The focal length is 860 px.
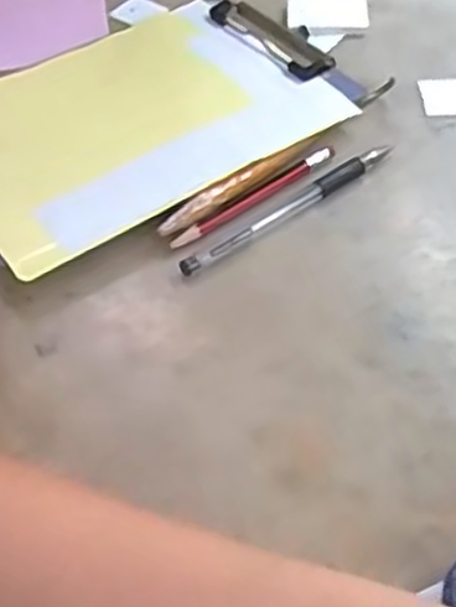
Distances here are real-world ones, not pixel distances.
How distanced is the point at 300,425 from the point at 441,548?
7.0 centimetres

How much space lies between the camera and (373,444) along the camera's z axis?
35.2 cm

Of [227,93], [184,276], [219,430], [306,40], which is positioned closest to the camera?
[219,430]

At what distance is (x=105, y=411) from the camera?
362 millimetres

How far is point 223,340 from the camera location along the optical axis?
1.242 feet

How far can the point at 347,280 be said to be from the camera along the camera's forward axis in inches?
15.82

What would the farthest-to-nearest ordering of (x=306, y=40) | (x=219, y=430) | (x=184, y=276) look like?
(x=306, y=40), (x=184, y=276), (x=219, y=430)

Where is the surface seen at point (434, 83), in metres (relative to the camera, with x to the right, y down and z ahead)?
(0.121, -0.129, 0.494)

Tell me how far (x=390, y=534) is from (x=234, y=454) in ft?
0.215

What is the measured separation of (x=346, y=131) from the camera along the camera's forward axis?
45.7cm

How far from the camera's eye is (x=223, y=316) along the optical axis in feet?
1.268

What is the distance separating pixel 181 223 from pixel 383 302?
102mm

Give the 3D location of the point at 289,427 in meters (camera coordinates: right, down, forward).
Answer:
(0.025, 0.049, 0.355)

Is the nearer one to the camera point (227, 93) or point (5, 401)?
point (5, 401)

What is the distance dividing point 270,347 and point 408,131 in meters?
0.166

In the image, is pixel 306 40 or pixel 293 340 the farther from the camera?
pixel 306 40

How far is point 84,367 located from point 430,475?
0.486 feet

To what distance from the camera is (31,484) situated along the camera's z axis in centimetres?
26.7

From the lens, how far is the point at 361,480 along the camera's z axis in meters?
0.342

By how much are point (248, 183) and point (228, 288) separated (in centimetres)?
6.2

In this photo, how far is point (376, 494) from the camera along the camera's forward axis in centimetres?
33.9

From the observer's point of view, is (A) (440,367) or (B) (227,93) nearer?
(A) (440,367)

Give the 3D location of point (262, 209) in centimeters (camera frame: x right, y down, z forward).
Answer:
(1.7, -4.6, 42.5)
